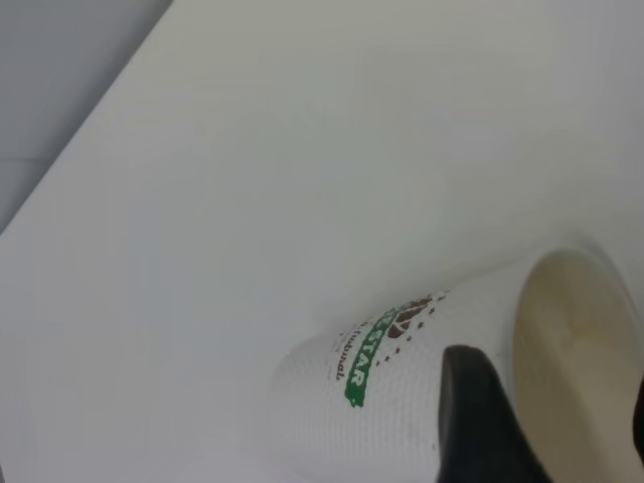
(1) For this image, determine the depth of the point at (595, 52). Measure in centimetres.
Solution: The distance between the lens and the point at (595, 52) is 22.1 centimetres.
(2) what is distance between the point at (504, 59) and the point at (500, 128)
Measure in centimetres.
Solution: The straight-line distance between the point at (504, 59) and the point at (500, 128) is 2.6 centimetres.
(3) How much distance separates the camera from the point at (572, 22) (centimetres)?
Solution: The camera is separated from the point at (572, 22) by 22.6 centimetres.
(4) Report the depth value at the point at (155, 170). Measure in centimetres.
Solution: The point at (155, 170) appears at a camera distance of 38.1 centimetres.
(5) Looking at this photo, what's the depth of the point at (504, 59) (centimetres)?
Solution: The z-distance from the camera to the point at (504, 59) is 24.2 centimetres.
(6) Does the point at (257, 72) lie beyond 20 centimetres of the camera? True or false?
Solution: true
